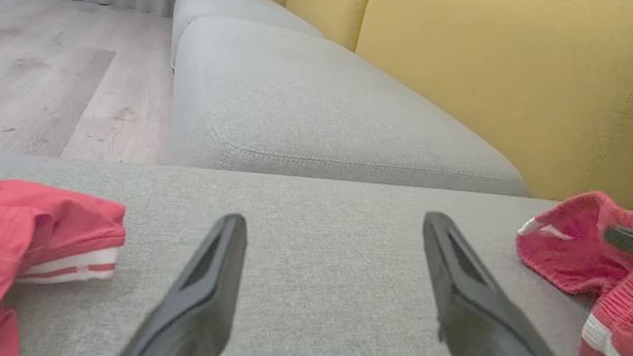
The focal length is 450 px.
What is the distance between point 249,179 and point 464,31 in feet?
2.737

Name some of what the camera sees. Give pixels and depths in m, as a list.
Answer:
- garment (570, 249): 0.319 m
- yellow backrest (553, 75): 0.786 m

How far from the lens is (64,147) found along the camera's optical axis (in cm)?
116.7

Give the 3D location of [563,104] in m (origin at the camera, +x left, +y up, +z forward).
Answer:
(-0.427, 0.128, 0.754)

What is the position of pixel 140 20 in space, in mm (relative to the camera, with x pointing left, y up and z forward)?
(1144, 1027, 2966)

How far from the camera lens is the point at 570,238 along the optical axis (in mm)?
317

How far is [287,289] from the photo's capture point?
262 millimetres

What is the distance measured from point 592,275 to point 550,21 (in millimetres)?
664

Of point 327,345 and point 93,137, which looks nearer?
point 327,345

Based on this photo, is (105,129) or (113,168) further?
(105,129)

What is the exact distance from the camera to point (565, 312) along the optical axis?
0.298 metres

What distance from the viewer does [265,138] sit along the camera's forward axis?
0.604 meters

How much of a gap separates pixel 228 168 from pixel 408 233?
0.291m

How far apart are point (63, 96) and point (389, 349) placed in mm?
1571

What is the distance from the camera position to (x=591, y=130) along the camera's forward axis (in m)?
0.707

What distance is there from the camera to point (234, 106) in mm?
676

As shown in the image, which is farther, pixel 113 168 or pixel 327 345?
pixel 113 168

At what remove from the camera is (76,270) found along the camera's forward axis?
22.2 cm
